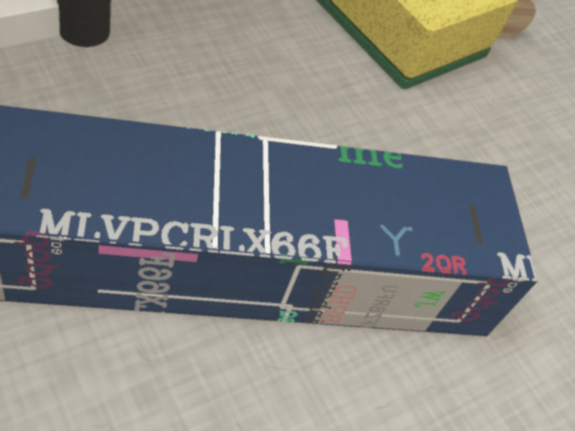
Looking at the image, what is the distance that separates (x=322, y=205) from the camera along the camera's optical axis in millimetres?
227

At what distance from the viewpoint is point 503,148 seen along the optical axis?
317mm

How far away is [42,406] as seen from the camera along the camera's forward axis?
21.3cm

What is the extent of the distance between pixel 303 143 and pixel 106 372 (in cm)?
9.3

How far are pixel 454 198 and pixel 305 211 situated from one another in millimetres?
51

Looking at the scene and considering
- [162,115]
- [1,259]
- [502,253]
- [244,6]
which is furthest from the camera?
[244,6]

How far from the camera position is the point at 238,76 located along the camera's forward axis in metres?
0.309

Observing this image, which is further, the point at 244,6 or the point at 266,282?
the point at 244,6

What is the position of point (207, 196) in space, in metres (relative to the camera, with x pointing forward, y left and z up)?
(0.220, 0.024, 0.006)

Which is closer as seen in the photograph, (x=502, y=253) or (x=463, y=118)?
(x=502, y=253)

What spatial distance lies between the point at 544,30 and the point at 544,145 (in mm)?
84

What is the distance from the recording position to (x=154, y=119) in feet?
0.935

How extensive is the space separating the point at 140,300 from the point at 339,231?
0.065m

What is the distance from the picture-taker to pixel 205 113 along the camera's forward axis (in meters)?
0.293

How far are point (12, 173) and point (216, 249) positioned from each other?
6.1cm

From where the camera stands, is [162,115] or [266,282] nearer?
[266,282]

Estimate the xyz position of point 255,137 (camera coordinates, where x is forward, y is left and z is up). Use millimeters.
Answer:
(238, 10, 25)

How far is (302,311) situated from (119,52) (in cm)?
13.7

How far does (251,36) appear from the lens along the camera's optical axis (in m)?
0.325

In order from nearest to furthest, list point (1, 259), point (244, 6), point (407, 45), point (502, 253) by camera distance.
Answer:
point (1, 259) → point (502, 253) → point (407, 45) → point (244, 6)

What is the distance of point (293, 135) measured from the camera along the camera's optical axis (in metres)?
0.296

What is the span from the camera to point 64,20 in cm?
29.1

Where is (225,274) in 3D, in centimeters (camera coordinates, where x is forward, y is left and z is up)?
(21.9, 1.8, -1.7)
